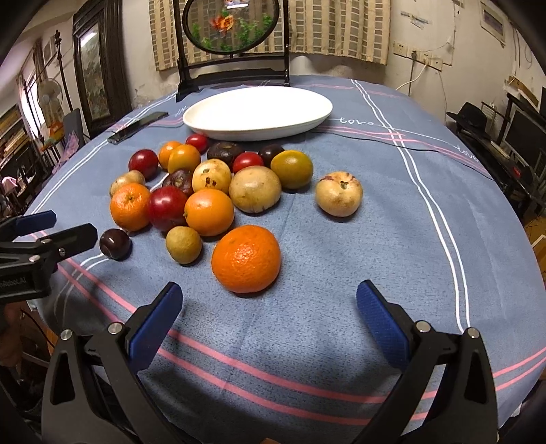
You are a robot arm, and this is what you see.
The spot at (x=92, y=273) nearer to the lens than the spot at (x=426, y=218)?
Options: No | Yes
Yes

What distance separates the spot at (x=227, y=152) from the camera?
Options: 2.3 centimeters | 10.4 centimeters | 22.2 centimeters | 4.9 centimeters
22.2 centimeters

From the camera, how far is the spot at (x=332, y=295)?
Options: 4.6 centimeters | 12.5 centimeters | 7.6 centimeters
12.5 centimeters

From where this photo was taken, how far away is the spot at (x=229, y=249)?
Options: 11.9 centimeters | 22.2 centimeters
11.9 centimeters

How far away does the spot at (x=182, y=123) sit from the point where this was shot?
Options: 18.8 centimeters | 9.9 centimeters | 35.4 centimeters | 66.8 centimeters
35.4 centimeters

